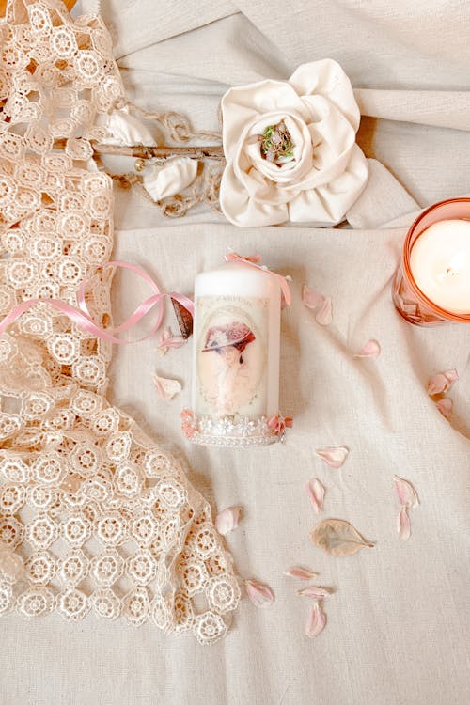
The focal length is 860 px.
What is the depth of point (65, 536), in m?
0.654
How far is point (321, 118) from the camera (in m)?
0.676
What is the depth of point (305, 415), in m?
0.697
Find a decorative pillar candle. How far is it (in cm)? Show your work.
Pixel: (236, 356)
Endpoints: (232, 446), (240, 257)
Span in pixels = √((240 - 232)² + (446 - 257)²) = 189 px
Actual span ≈ 13.8 cm
Distance = focal length · actual span / span in pixels = 860 · 13.8 / 189 = 62.8 cm
